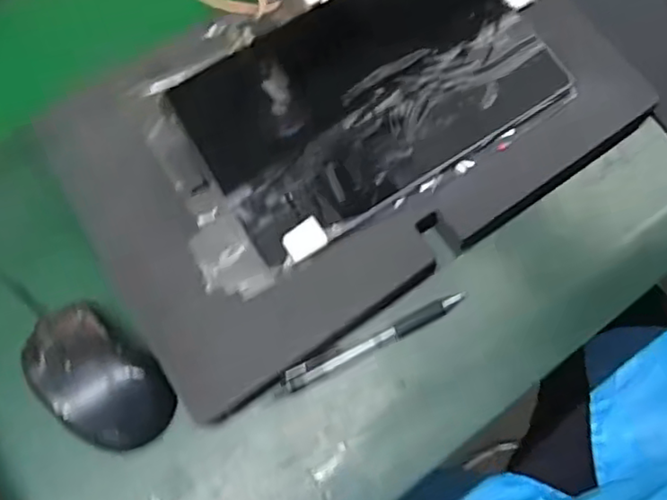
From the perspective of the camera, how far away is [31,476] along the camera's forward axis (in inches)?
17.96

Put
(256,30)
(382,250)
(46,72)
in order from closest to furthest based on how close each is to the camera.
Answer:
(382,250) < (256,30) < (46,72)

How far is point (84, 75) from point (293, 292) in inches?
17.47

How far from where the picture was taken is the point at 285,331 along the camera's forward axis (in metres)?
0.437

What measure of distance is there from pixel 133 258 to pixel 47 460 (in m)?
0.137

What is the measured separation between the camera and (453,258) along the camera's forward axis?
0.445 metres

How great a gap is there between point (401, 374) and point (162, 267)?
0.176 meters

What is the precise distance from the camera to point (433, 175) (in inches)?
17.20

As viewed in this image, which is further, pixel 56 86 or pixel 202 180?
pixel 56 86

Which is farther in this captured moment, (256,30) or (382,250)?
(256,30)

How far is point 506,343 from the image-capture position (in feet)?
1.419

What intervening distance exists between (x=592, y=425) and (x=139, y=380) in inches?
15.54

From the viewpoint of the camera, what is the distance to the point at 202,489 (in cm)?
43.4

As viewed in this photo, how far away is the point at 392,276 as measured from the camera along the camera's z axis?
1.425 ft

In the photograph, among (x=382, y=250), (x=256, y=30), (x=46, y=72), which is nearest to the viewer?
(x=382, y=250)

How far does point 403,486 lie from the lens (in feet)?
1.361

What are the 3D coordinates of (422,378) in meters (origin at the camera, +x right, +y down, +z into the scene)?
(0.061, 0.085, 0.430)

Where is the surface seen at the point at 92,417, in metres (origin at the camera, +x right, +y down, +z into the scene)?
(-0.147, 0.103, 0.436)

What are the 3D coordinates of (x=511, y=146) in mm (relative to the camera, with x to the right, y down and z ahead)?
(127, -73, 437)

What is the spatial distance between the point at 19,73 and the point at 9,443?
0.398 metres

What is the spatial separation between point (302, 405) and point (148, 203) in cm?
17.5

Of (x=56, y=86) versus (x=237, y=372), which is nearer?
(x=237, y=372)

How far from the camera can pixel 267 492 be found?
429 millimetres
